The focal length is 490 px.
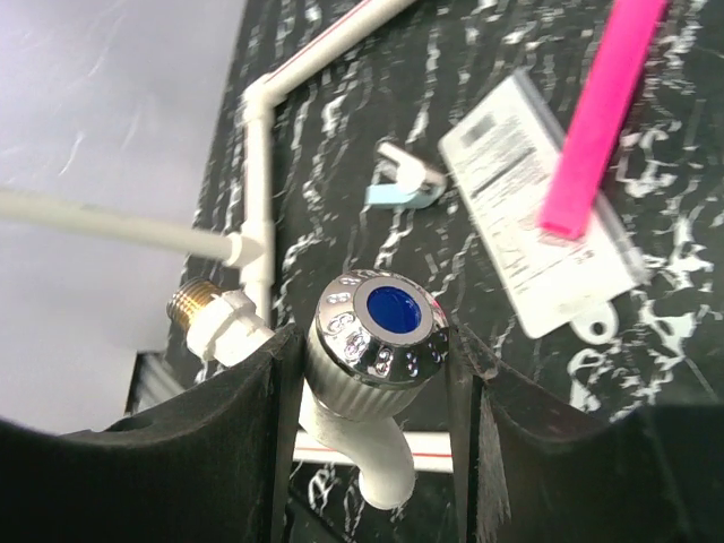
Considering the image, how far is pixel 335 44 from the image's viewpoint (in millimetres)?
477

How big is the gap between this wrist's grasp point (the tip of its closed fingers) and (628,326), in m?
0.185

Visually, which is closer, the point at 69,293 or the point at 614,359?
the point at 614,359

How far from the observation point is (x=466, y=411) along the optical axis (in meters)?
0.102

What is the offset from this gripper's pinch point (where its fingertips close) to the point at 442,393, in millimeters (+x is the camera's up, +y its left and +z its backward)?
(-69, -55, -203)

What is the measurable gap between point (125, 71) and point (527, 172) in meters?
0.574

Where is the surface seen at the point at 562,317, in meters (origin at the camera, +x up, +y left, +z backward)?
(-0.028, -0.122, -0.289)

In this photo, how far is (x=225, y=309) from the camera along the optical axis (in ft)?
0.569

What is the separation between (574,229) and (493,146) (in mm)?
93

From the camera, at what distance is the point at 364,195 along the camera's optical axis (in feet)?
1.453

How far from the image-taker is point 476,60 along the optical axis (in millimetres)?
370

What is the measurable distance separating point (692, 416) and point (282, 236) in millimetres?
512

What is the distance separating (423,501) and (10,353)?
58.2cm

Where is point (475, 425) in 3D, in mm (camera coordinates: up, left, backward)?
(-30, -22, -92)

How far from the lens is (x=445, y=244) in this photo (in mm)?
368

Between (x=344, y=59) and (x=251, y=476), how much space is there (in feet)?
1.552

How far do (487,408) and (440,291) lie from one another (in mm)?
286

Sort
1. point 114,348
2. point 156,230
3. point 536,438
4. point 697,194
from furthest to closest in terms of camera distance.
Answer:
point 114,348 > point 156,230 > point 697,194 > point 536,438

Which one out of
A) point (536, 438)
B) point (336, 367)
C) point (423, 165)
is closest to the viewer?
point (536, 438)

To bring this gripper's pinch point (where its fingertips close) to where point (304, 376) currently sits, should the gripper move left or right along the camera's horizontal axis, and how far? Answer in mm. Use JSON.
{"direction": "left", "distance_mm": 20}

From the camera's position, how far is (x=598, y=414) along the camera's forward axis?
26.9cm

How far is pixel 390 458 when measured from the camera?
16.5cm

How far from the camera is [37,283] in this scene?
2.158 feet

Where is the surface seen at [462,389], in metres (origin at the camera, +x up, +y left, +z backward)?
(-0.026, -0.022, -0.107)

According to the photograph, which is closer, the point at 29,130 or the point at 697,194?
the point at 697,194

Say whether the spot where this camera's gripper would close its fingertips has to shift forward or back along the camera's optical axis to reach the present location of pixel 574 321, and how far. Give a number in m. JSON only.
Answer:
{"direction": "forward", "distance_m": 0.135}

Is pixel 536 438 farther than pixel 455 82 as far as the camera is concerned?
No
